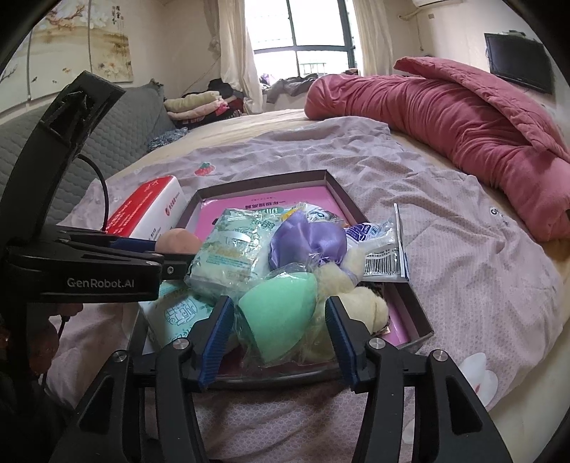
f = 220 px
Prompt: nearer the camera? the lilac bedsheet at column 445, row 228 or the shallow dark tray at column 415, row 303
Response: It's the shallow dark tray.

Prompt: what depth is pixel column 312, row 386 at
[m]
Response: Its depth is about 0.130 m.

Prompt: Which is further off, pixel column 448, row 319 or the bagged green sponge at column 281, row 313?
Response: Pixel column 448, row 319 is deeper.

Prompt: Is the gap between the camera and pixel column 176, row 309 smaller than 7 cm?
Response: No

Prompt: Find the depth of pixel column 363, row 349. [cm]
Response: It's roughly 7.1 cm from the lens.

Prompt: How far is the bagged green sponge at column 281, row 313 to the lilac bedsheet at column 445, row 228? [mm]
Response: I get 246 mm.

